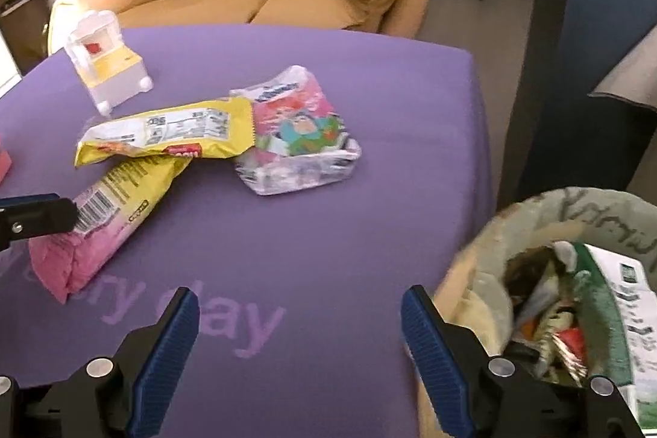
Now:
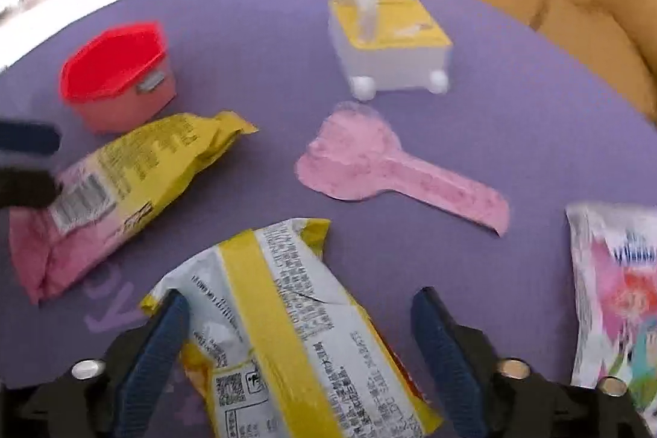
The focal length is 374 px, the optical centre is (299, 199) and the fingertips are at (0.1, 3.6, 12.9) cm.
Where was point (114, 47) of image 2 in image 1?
out of view
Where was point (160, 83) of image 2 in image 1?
out of view
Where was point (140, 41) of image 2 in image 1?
out of view
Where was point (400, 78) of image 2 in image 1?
[123, 93]
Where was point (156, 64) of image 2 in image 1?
out of view
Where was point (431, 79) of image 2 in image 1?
[140, 84]
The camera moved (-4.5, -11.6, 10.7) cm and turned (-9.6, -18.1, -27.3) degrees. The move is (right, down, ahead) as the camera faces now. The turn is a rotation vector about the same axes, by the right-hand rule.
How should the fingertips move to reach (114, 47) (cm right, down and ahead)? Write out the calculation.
Same point in image 1: out of view, so can't triangulate
Depth ≈ 19.5 cm
Right of the camera ≈ -11.3 cm
Down from the camera ≈ -9.3 cm
Offset = (right, down, depth) - fingertips = (-11.3, -9.3, 19.5) - (0.1, 3.6, 12.9) = (-11.4, -12.9, 6.6) cm
Is that point where the fingertips would close? no
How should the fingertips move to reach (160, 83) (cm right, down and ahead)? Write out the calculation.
Same point in image 1: out of view, so can't triangulate
Depth ≈ 17.3 cm
Right of the camera ≈ -7.0 cm
Down from the camera ≈ -5.9 cm
Offset = (right, down, depth) - fingertips = (-7.0, -5.9, 17.3) - (0.1, 3.6, 12.9) = (-7.1, -9.5, 4.4) cm
Is that point where the fingertips would close? no
